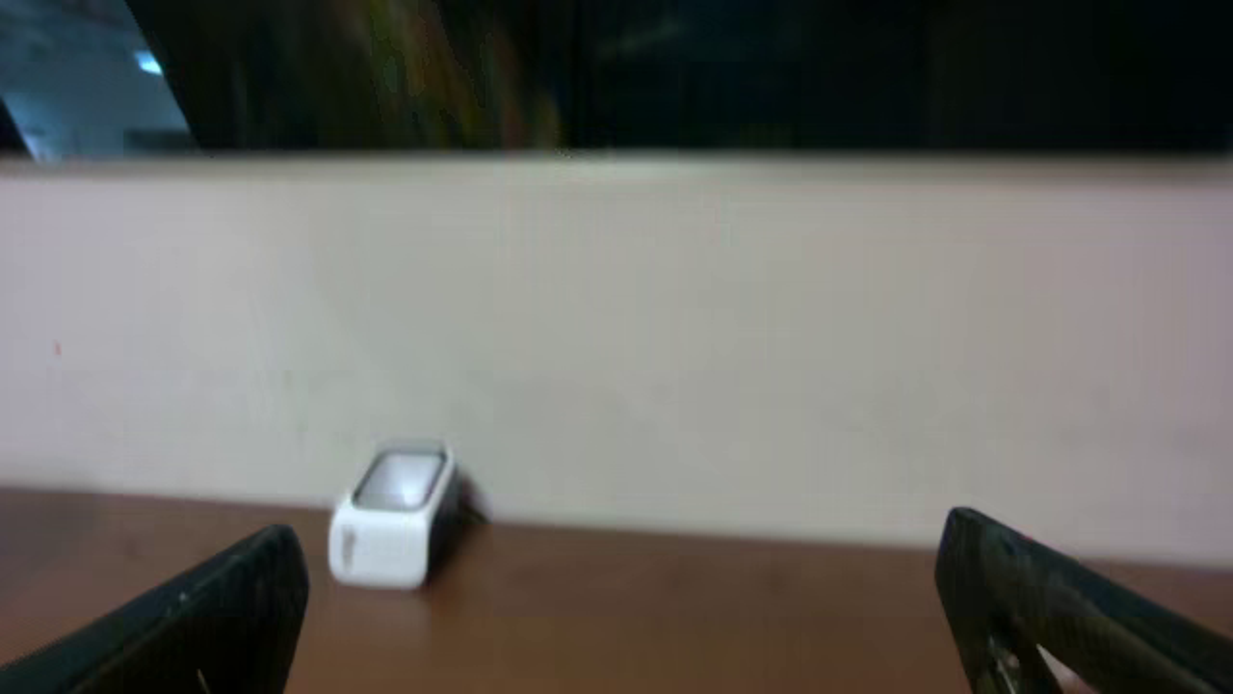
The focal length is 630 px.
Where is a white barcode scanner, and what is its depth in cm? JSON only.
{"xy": [395, 521], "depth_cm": 52.1}
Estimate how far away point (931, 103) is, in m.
0.67
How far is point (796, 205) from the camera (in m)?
0.57
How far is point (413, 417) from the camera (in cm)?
63.9
